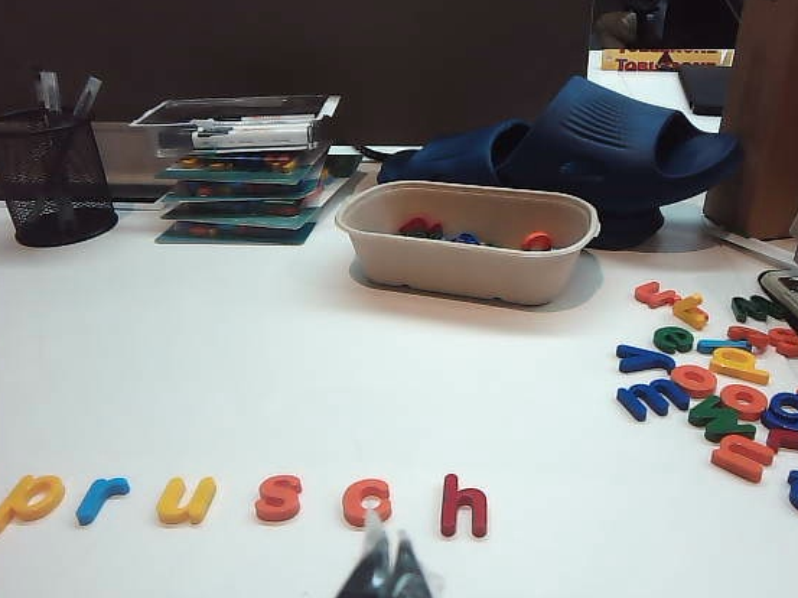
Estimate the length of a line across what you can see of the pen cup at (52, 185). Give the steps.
Real size ≈ 12.3 cm
Edge pixels: (30, 110), (70, 243)
Size in the image = √((70 − 30)² + (243 − 110)²) = 139 px
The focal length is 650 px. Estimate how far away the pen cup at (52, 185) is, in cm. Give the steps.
Depth = focal length × real size / size in the image = 650 × 12.3 / 139 = 57.5 cm
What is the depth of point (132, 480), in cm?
32.0
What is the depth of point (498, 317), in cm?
44.6
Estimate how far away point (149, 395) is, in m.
0.379
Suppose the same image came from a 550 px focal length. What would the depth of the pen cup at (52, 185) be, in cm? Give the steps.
Depth = focal length × real size / size in the image = 550 × 12.3 / 139 = 48.7 cm
